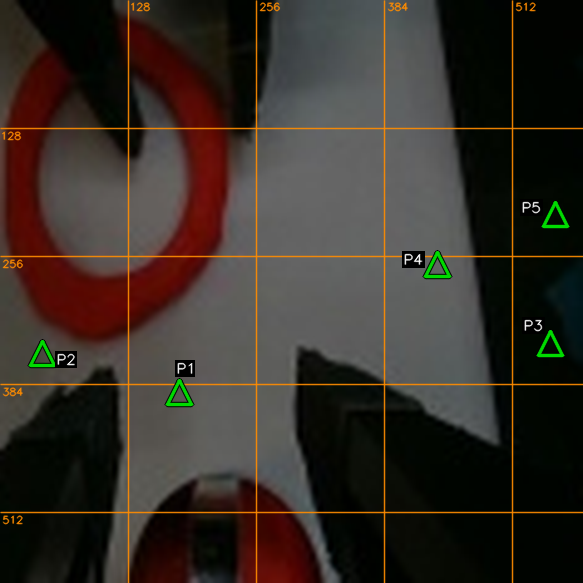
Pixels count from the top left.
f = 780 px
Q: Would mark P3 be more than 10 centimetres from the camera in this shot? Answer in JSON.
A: {"result": true}
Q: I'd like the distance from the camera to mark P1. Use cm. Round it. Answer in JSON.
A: {"result_cm": 23}
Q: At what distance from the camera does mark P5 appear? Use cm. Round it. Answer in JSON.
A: {"result_cm": 24}
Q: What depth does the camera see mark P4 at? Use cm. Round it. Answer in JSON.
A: {"result_cm": 24}
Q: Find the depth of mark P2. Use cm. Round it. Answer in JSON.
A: {"result_cm": 23}
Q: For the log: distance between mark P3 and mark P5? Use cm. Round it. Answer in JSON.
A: {"result_cm": 3}
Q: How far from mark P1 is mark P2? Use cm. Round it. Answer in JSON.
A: {"result_cm": 4}
